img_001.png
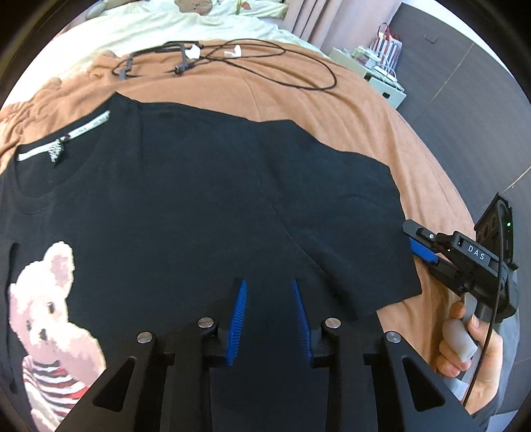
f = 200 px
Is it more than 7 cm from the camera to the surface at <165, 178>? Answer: yes
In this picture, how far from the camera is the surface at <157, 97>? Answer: 17.6 cm
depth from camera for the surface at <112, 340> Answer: 9.5 cm
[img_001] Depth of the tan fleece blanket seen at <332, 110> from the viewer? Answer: 24.8 cm
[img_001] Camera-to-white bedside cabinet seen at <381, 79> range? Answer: 76.3 cm
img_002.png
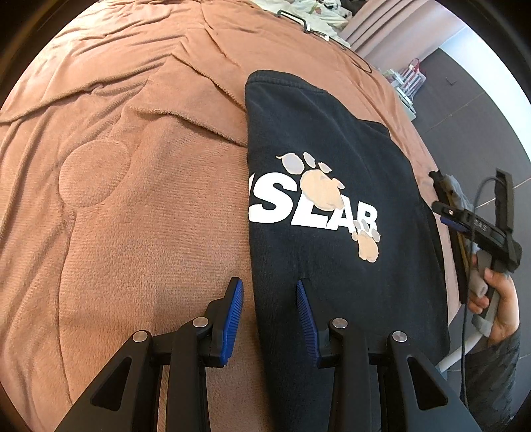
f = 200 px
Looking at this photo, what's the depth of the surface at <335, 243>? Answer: 14.3 cm
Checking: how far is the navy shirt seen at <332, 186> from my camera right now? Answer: 16.2 cm
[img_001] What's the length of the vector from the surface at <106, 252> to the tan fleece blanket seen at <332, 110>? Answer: 31.5 cm
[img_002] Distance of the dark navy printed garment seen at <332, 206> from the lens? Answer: 15.3 cm
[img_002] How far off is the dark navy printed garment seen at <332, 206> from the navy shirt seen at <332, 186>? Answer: 2.1 cm
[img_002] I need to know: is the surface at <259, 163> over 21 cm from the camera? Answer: no
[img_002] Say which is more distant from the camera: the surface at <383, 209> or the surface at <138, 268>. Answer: the surface at <383, 209>
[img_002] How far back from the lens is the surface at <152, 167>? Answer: 11.4 cm
